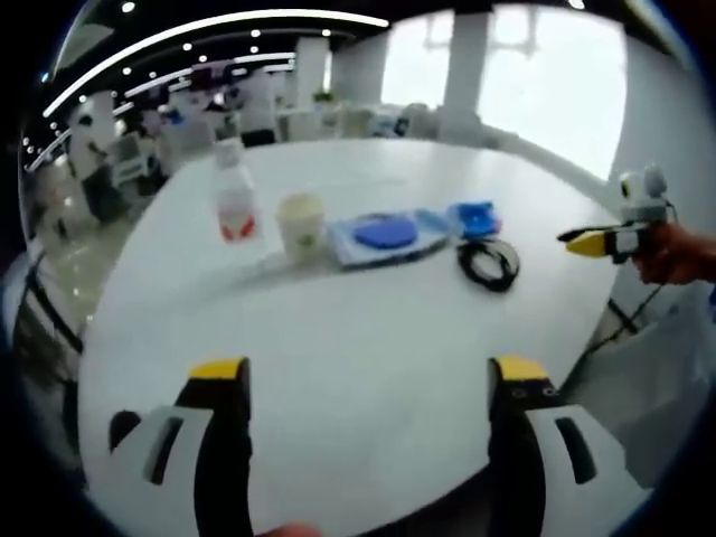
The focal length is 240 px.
[request] Say the depth of the surface at (255,78).
a: 166.8 cm
b: 285.4 cm
c: 97.4 cm
[reply] a
[request] Of the surface at (452,408) and the surface at (530,355), which lies nearer to the camera?
a: the surface at (530,355)
b: the surface at (452,408)
[reply] b
[request] Compute the norm of the vector from the surface at (275,182) to the surface at (452,408).
a: 126.9 cm
b: 58.8 cm
[reply] b
[request] Has the surface at (391,371) got more than 14 cm of space between it and the camera?
a: Yes
b: No
[reply] a
[request] Could you tell me how far apart the surface at (391,371) and the surface at (500,81) really are?
a: 303.3 cm
b: 526.9 cm
[reply] a
[request] Determine the distance from the surface at (255,78) to the surface at (530,355).
a: 128.8 cm
b: 277.8 cm
[reply] b
[request] depth from camera for the surface at (275,182)
a: 12.3 cm
b: 54.8 cm
c: 25.9 cm
d: 115.8 cm
[reply] b
[request] What is the depth value of the surface at (505,337)?
a: 24.7 cm
b: 47.9 cm
[reply] a
